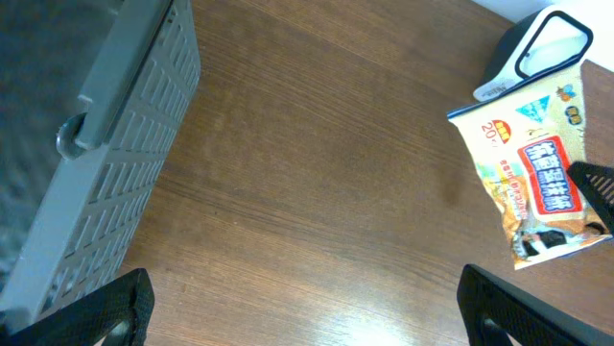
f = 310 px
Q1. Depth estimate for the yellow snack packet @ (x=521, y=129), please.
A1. It's about 33.9cm away.

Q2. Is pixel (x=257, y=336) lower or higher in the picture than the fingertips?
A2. In the picture, pixel (x=257, y=336) appears lower than the fingertips.

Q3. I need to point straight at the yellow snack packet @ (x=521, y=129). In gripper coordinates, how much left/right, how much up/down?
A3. To line the gripper up with the yellow snack packet @ (x=521, y=129) in its own frame, it should move 23.4cm to the right and 3.3cm down.

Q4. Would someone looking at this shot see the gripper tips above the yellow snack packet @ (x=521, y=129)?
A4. No.

